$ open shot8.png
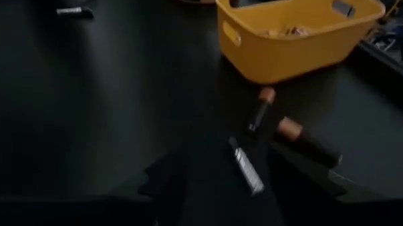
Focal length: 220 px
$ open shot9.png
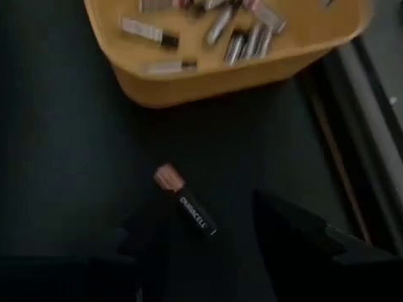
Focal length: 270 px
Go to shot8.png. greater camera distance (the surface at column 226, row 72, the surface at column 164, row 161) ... the surface at column 226, row 72
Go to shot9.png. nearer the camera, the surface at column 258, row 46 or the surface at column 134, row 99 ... the surface at column 134, row 99
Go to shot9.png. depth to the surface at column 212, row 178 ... 0.187 meters
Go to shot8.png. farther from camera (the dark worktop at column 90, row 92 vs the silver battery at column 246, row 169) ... the dark worktop
